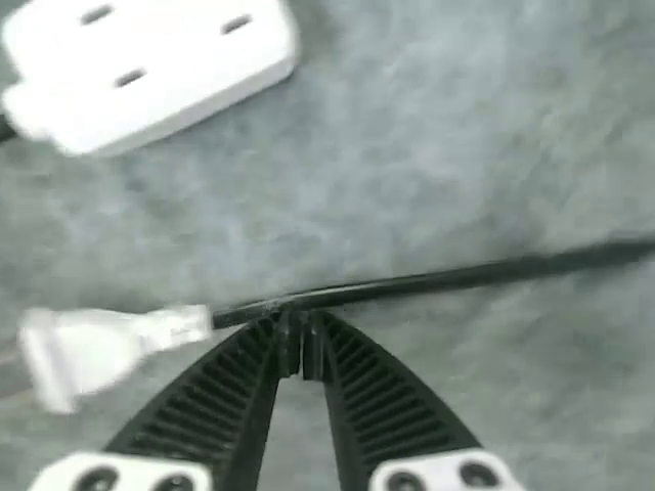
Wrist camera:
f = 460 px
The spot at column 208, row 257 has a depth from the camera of 0.12 m.
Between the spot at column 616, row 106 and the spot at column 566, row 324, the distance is 0.06 m.
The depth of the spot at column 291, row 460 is 0.13 m.
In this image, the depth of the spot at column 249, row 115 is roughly 0.11 m.
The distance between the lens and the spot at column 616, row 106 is 0.11 m.
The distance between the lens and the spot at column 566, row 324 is 0.12 m.
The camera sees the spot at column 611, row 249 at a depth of 0.12 m.
